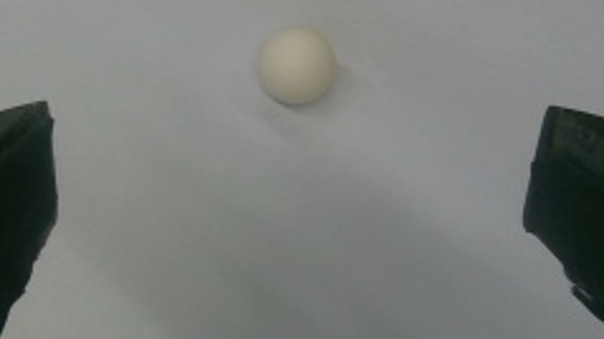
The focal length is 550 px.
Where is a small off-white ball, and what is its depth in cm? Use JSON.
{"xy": [296, 59], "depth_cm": 26.4}
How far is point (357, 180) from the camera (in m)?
0.264
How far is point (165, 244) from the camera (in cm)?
25.1
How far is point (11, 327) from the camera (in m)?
0.232
